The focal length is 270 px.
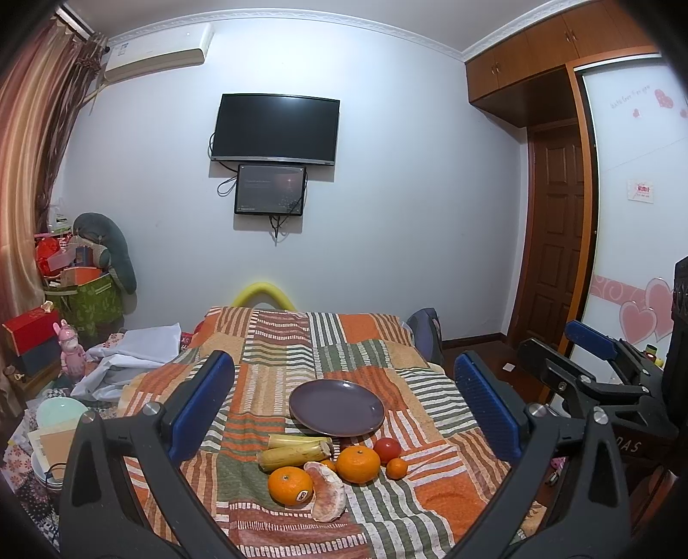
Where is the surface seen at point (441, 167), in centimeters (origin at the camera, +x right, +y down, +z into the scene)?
(68.6, -78.3, 168.1)

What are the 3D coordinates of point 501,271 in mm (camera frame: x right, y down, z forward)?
(1366, -52, 2028)

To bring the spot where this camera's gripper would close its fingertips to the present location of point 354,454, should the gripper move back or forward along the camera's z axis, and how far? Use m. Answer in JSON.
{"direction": "forward", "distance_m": 0.201}

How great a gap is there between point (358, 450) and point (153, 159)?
5.906 feet

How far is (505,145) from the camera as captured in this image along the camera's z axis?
178.5 cm

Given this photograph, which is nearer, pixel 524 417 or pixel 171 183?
pixel 524 417

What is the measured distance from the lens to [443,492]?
0.29m

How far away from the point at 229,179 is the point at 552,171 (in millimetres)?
2400

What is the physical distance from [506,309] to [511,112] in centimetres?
176.5

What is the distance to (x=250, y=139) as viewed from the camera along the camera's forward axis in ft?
4.24

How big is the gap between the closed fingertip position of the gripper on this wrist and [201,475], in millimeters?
368

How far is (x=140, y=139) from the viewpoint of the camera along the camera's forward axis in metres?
1.14

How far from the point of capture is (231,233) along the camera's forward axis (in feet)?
4.76

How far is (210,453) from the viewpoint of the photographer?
0.31 metres

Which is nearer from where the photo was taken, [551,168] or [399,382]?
[399,382]

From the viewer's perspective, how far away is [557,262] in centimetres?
158.0

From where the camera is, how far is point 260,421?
1.401 feet

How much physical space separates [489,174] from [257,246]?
72.32 inches

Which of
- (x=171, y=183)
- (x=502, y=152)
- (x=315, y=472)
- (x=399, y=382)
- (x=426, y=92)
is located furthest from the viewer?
(x=502, y=152)

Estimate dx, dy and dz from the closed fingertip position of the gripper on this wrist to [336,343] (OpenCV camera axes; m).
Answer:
(-0.026, 0.163, 0.644)

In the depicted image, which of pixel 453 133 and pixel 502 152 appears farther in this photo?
pixel 502 152

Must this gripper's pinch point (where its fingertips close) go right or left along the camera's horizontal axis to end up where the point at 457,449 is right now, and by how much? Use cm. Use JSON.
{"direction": "right", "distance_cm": 20.8}

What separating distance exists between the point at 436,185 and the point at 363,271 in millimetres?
803

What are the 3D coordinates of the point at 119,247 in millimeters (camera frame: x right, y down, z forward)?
(-1360, -184, 1158)

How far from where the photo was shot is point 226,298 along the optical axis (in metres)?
1.52

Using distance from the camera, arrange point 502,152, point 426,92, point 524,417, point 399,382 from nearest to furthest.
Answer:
point 524,417
point 399,382
point 426,92
point 502,152

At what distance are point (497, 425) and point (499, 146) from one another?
2.41 meters
